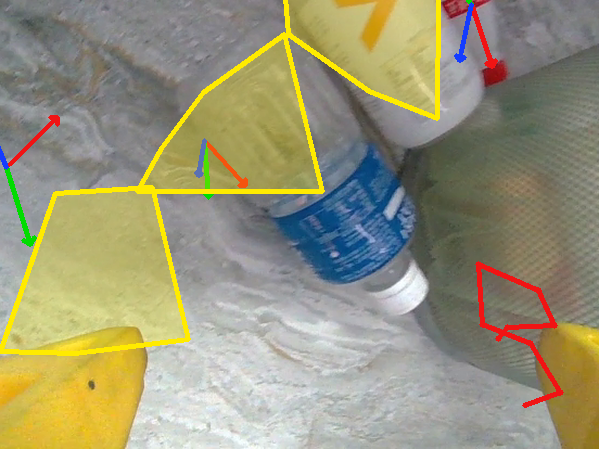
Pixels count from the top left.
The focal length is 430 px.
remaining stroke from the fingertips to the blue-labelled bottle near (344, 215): 97 mm
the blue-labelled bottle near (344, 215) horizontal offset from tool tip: right: 3 mm
